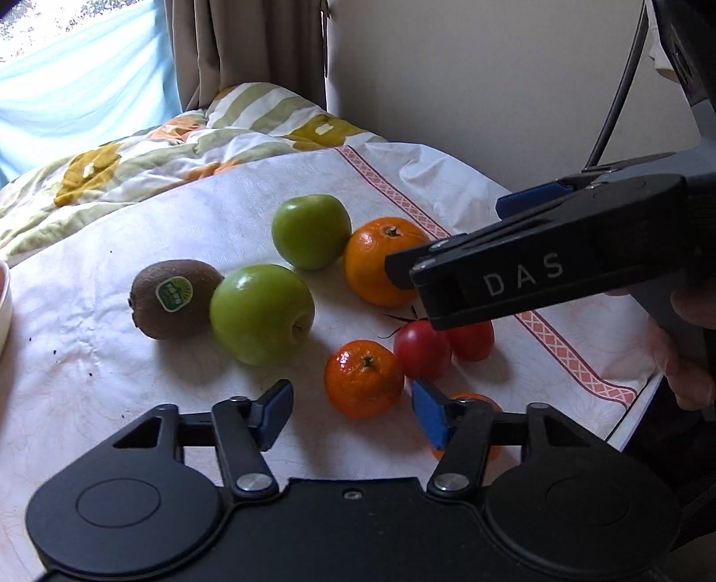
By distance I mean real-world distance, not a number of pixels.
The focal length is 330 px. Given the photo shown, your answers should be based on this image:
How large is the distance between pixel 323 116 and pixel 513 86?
0.545m

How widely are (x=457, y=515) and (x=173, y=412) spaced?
3.28 inches

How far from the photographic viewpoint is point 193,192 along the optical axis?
1.013ft

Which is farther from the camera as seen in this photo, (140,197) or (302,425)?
(140,197)

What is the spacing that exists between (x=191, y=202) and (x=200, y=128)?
87.8 cm

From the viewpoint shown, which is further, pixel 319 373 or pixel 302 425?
pixel 319 373

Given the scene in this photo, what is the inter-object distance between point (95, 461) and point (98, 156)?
3.411ft

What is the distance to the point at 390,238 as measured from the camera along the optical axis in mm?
195

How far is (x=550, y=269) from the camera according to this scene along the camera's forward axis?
69 mm

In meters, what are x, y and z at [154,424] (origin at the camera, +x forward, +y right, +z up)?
(0.084, -0.060, -0.034)

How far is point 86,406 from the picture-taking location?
0.153m

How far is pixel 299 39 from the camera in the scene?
1.023 m

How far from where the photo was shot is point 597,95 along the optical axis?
40.8 centimetres

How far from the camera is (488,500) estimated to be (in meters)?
0.054

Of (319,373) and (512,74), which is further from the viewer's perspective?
(512,74)

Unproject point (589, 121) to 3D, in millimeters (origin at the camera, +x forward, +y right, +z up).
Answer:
(458, 471, 378)

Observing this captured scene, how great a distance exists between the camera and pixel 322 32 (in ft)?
3.290
